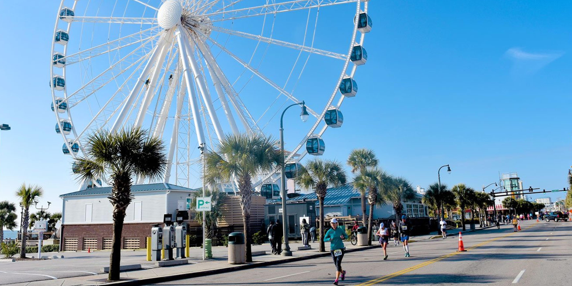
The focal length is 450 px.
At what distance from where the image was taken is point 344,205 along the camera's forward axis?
176 feet

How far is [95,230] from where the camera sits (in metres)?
35.1

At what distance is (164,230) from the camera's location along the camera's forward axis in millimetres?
19378

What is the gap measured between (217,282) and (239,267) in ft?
13.1

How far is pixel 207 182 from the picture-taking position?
20.5m

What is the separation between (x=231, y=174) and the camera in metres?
19.8

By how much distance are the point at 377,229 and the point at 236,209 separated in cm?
1362

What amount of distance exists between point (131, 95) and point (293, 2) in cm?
1314

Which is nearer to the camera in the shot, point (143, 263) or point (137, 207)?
point (143, 263)

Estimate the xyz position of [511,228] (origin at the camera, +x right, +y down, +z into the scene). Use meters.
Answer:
(27.95, 10.64, 55.40)

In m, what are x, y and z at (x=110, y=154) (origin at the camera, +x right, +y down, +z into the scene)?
(-5.49, 0.37, 14.04)

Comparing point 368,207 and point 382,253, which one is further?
point 368,207

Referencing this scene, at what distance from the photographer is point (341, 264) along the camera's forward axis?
1774 cm

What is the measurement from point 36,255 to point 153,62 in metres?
15.0

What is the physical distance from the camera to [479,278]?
11.7m

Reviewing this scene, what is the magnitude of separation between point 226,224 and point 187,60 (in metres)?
13.7

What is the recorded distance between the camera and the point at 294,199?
2179 inches

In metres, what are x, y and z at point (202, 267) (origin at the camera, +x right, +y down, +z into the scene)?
(-3.21, 4.80, 17.24)

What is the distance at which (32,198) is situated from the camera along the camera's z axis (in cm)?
2678

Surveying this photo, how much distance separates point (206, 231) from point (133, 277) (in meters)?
19.5

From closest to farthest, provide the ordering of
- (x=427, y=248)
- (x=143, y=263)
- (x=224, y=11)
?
(x=143, y=263) < (x=427, y=248) < (x=224, y=11)

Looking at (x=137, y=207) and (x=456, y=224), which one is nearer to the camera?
(x=137, y=207)

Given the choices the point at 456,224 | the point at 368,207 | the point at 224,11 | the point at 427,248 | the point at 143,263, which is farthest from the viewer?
the point at 456,224
